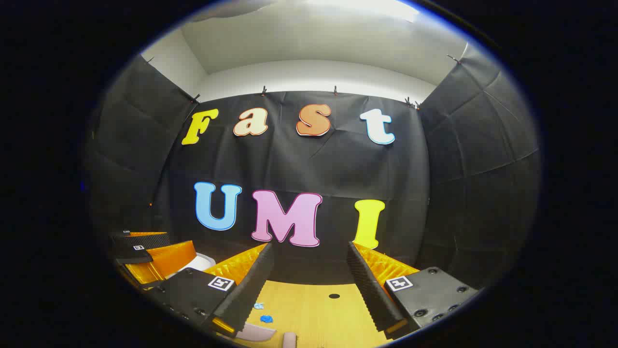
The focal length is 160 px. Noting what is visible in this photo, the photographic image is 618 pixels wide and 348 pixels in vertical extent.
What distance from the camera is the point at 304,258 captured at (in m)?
0.677

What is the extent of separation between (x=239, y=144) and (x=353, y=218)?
0.789 m

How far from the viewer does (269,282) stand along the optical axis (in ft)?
2.082

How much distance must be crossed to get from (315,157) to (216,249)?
0.829 meters

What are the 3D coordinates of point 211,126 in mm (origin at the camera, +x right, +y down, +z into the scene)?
(-684, -405, 862)

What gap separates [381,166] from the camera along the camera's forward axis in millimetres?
786

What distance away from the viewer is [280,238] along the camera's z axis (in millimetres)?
700

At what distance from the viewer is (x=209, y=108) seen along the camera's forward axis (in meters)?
0.909

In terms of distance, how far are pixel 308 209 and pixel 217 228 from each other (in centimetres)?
53.8

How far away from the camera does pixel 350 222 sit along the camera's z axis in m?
0.713

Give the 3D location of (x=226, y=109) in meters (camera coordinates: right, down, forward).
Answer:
(-0.600, -0.552, 0.894)

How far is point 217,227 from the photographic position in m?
0.716

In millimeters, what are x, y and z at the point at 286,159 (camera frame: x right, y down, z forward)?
(-121, -110, 796)

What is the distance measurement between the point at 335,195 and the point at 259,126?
0.626 metres

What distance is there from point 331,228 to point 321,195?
0.187m

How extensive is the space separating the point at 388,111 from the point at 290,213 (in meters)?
0.959

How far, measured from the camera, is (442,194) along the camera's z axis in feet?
2.021

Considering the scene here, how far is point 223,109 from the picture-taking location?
89.6 cm
